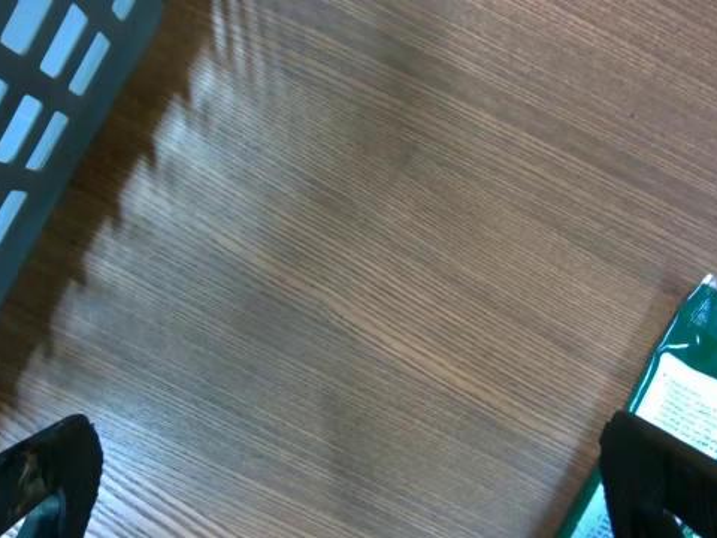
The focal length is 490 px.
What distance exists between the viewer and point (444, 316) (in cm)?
25.7

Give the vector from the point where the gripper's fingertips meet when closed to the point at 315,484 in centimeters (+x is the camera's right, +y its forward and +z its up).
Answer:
(-2.1, 16.1, -8.0)

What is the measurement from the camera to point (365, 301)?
25.6cm

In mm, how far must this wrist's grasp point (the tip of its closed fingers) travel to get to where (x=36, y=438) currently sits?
54

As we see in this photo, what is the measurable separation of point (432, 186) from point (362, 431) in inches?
5.30

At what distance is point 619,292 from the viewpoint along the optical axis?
0.852 feet

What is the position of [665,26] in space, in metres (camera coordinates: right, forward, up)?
(0.166, 0.261, 0.131)

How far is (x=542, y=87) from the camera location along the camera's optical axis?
0.259m

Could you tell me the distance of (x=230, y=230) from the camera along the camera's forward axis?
0.837 feet

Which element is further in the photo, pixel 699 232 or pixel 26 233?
pixel 699 232

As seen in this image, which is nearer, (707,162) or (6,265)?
(6,265)

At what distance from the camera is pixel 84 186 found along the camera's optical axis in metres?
0.253

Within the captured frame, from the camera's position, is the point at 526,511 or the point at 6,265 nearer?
the point at 6,265

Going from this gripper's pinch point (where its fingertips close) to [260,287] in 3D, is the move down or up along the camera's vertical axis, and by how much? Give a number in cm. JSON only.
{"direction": "up", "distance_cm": 2.4}

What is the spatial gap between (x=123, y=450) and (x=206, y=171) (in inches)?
6.08

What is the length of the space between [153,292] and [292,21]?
161mm

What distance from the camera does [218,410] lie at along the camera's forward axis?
0.255 metres

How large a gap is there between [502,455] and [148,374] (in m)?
0.192

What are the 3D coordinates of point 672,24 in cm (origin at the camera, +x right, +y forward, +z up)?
(17.0, 26.1, 13.2)

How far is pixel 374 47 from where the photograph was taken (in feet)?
0.844

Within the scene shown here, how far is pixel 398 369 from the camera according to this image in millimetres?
257

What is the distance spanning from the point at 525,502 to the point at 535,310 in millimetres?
103

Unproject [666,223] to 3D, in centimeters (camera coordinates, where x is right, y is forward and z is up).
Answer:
(16.6, 26.0, 2.5)

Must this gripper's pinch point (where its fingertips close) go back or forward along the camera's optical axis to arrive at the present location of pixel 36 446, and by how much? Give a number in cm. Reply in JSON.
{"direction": "back", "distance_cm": 1.8}

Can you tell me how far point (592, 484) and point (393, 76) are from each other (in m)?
0.241
